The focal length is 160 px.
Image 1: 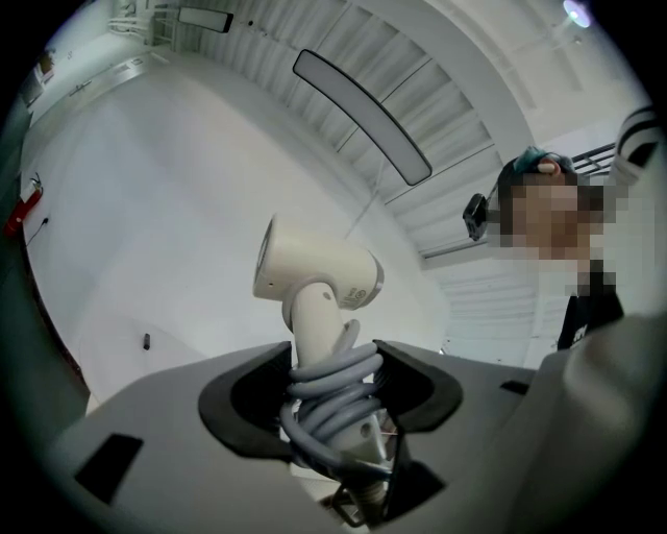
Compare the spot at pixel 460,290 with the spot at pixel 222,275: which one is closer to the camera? The spot at pixel 460,290 and the spot at pixel 222,275 differ in depth, and the closer of them is the spot at pixel 222,275.
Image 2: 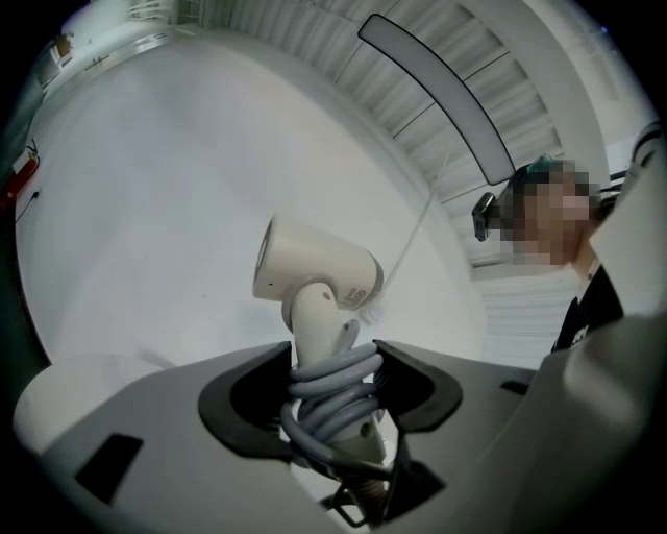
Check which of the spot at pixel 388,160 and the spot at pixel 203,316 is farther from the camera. Given the spot at pixel 388,160 and the spot at pixel 203,316, the farther one from the lens is the spot at pixel 388,160.
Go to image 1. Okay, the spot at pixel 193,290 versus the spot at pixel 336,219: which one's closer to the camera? Of the spot at pixel 193,290 and the spot at pixel 336,219, the shallower in depth is the spot at pixel 193,290.
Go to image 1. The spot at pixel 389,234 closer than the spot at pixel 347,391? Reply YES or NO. NO
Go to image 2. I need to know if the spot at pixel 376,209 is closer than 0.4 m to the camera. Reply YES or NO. NO
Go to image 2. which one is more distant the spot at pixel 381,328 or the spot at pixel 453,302 As for the spot at pixel 381,328 and the spot at pixel 453,302, the farther away is the spot at pixel 453,302.
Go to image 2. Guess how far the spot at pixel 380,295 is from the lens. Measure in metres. Seen from the camera, the spot at pixel 380,295 lies at a depth of 0.7 m.
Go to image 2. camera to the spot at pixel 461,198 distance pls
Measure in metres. The spot at pixel 461,198 appears at a camera distance of 1.2 m.
